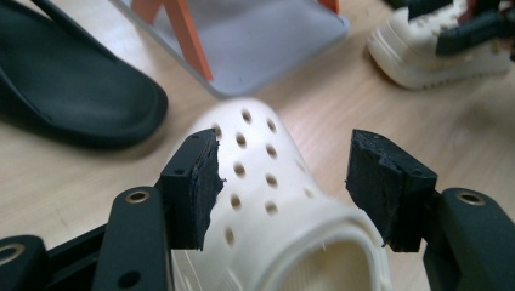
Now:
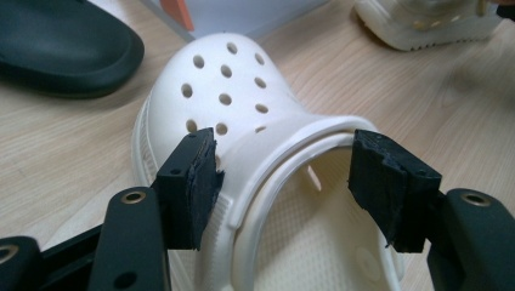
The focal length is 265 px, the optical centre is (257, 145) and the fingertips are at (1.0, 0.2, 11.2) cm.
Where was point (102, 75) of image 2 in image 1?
[131, 132]
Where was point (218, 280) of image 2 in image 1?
out of view
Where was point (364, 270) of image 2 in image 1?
out of view
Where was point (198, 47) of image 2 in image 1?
[215, 114]
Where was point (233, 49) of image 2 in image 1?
[247, 115]
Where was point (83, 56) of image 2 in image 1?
[115, 114]
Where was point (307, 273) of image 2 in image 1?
out of view
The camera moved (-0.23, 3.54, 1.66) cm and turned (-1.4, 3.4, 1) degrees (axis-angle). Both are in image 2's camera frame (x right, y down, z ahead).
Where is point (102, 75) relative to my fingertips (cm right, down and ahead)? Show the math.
Same point in image 1: (131, 132)
Lens distortion: small
Without the rotation = (131, 132) rotated by (1.4, -3.4, -1) degrees = (111, 127)
Shift in y = 127 - 75 = 52 px
Pixels from centre = 127 - 145 = -18 px
Depth = (focal length * move down - pixels from centre * move ahead) / shift = (265 * 3.54 - (-18) * 1.66) / 52 = (938.1 - (-29.88)) / 52 = 967.98 / 52 = 18.6 cm
Right of the camera = (x - centre x) * depth / focal length = (102 - 257) * 18.6 / 265 = -10.9 cm
Down from the camera = (y - centre y) * depth / focal length = (75 - 145) * 18.6 / 265 = -4.9 cm
Offset = (right, down, depth) - fingertips = (-10.9, -4.9, 18.6) - (1.0, 0.2, 11.2) = (-11.9, -5.1, 7.4) cm
Would the fingertips close on that exact spot? no
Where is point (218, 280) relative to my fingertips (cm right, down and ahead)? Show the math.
Same point in image 1: out of view, so can't triangulate
Depth by eye: about 8.5 cm
Right of the camera = (x - centre x) * depth / focal length = (218 - 257) * 8.5 / 265 = -1.3 cm
Down from the camera = (y - centre y) * depth / focal length = (280 - 145) * 8.5 / 265 = 4.3 cm
Offset = (right, down, depth) - fingertips = (-1.3, 4.3, 8.5) - (1.0, 0.2, 11.2) = (-2.3, 4.1, -2.7) cm
Would the fingertips close on that exact spot? no
